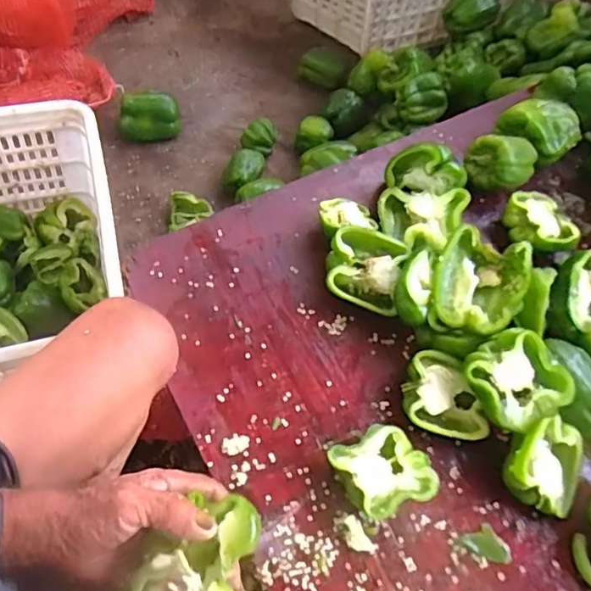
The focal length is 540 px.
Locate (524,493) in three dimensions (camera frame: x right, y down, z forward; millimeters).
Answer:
(188, 167, 563)

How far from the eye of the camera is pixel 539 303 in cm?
61.5

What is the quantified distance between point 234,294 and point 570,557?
0.374 meters

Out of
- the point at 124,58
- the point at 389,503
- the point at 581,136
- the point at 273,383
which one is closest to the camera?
the point at 389,503

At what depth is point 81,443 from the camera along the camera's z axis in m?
0.430

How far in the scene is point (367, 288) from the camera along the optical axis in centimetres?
62.0

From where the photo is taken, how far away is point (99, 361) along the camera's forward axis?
440 mm

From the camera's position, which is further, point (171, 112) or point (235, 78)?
point (235, 78)

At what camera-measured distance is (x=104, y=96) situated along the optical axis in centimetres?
116.5

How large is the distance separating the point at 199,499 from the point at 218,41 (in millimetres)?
1355

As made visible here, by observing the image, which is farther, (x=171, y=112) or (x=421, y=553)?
(x=171, y=112)

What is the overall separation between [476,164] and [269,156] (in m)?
0.504

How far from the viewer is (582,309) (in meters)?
0.633

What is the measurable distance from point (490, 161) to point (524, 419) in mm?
308

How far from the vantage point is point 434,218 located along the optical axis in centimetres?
65.9

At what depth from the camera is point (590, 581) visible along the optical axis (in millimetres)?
566

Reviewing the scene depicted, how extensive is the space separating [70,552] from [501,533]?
0.380 meters

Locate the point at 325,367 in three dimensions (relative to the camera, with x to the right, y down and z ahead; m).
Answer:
(0.023, 0.070, 0.591)

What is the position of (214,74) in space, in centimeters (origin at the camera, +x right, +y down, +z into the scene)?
(-21.0, -57.3, 133.7)

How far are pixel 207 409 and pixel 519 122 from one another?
1.716 ft

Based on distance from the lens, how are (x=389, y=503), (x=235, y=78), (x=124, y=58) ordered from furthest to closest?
(x=124, y=58) → (x=235, y=78) → (x=389, y=503)

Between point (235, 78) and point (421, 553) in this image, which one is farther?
point (235, 78)

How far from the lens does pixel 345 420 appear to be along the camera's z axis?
22.52 inches
